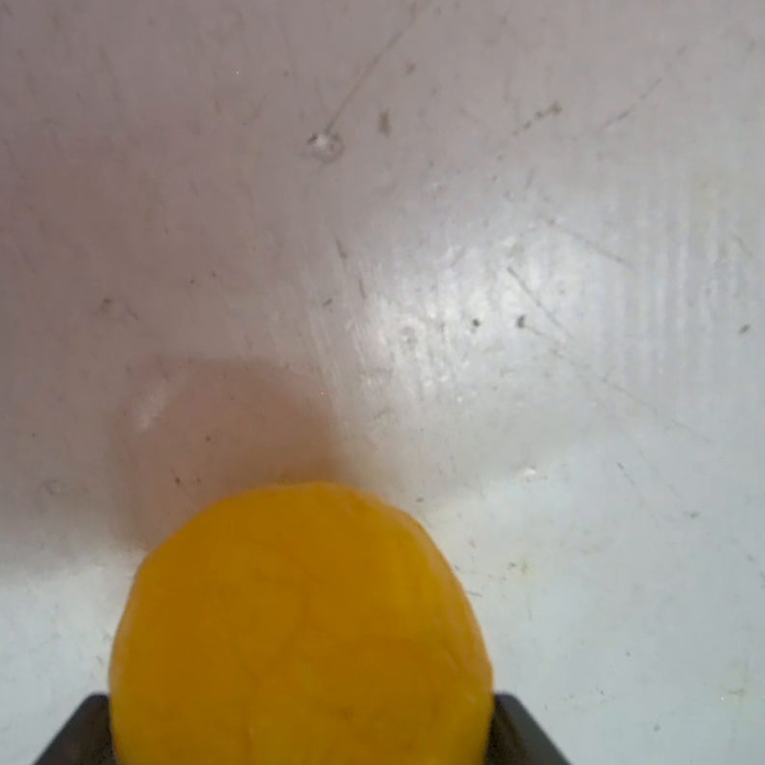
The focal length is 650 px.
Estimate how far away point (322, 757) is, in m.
0.07
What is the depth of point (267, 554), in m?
0.08
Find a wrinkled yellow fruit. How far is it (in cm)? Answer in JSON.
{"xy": [303, 673], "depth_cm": 7.4}
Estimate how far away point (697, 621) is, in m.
0.14
